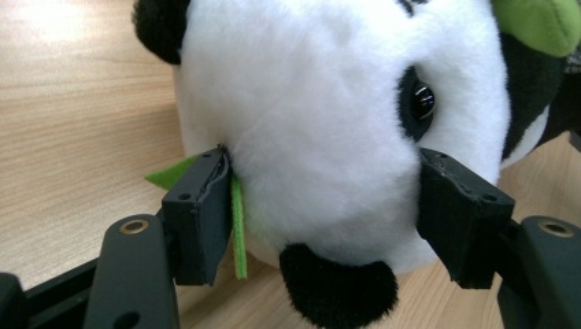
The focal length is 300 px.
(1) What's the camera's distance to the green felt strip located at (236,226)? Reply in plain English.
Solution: Along the camera's viewing axis, the green felt strip located at (236,226) is 0.087 meters out.
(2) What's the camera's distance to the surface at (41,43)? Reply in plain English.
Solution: Along the camera's viewing axis, the surface at (41,43) is 0.143 meters out.
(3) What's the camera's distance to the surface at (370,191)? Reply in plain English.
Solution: Along the camera's viewing axis, the surface at (370,191) is 0.092 meters out.
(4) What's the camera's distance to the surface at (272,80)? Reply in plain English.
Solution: Along the camera's viewing axis, the surface at (272,80) is 0.091 meters out.
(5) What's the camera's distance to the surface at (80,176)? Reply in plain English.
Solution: Along the camera's viewing axis, the surface at (80,176) is 0.119 meters out.
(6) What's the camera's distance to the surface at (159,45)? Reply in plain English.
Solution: Along the camera's viewing axis, the surface at (159,45) is 0.109 meters out.
